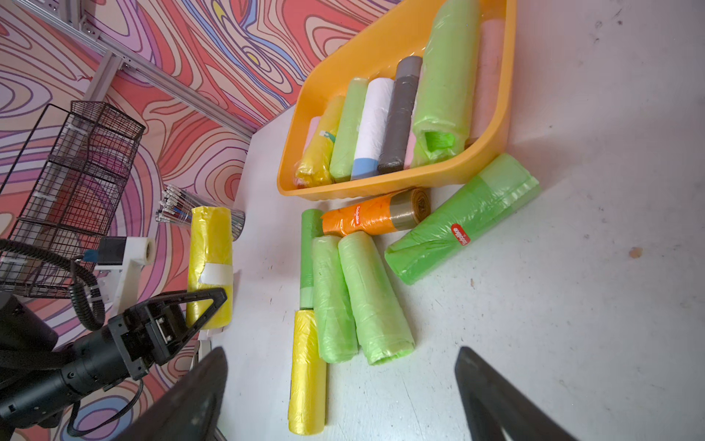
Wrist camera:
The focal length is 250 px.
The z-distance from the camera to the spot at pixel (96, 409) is 22.2 in.
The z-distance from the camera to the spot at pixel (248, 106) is 30.2 in.
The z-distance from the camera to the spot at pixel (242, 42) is 22.7 in.
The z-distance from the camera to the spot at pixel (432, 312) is 10.4 in.
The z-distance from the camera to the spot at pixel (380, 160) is 12.8 in.
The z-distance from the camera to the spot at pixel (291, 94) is 27.1 in.
